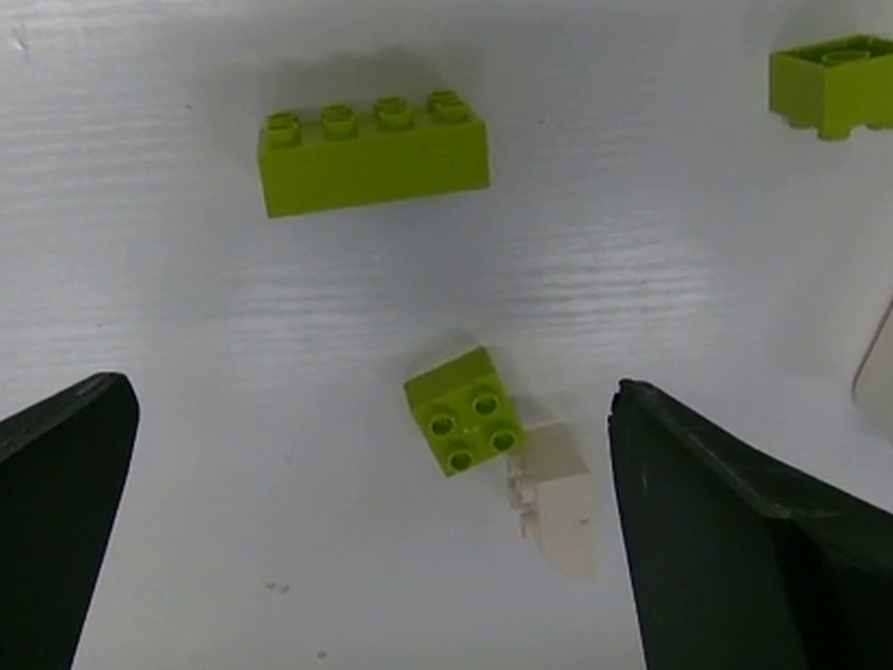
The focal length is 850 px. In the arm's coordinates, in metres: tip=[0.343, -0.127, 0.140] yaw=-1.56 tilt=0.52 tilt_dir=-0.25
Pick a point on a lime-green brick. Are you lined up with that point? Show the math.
Lime-green brick: at (852, 83)
Going straight down, the gripper lands at: (317, 204)
Offset right in the picture ≈ 0.153 m
Offset up in the picture ≈ 0.040 m
Picture right, in the arm's axes = (cos(yaw), sin(yaw)) = (cos(-1.56), sin(-1.56)) = (0.011, -1.000)
Picture up, in the arm's axes = (-sin(yaw), cos(yaw)) = (1.000, 0.011)
Move = offset right * picture right + offset up * picture up = 0.153 * (0.011, -1.000) + 0.040 * (1.000, 0.011) = (0.042, -0.153) m
Target = tip + move = (0.343, -0.127) + (0.042, -0.153) = (0.385, -0.280) m
Distance to move = sqrt(0.042^2 + (-0.153)^2) = 0.159 m
Lined up (within 0.02 m)? 0.159 >= 0.02, so no
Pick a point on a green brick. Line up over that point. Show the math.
Green brick: at (390, 152)
Going straight down, the gripper lands at: (317, 204)
Offset right in the picture ≈ 0.018 m
Offset up in the picture ≈ 0.023 m
Picture right, in the arm's axes = (cos(yaw), sin(yaw)) = (cos(-1.56), sin(-1.56)) = (0.011, -1.000)
Picture up, in the arm's axes = (-sin(yaw), cos(yaw)) = (1.000, 0.011)
Move = offset right * picture right + offset up * picture up = 0.018 * (0.011, -1.000) + 0.023 * (1.000, 0.011) = (0.023, -0.018) m
Target = tip + move = (0.343, -0.127) + (0.023, -0.018) = (0.366, -0.145) m
Distance to move = sqrt(0.023^2 + (-0.018)^2) = 0.029 m
Lined up before the move (within 0.02 m)? 0.029 >= 0.02, so no
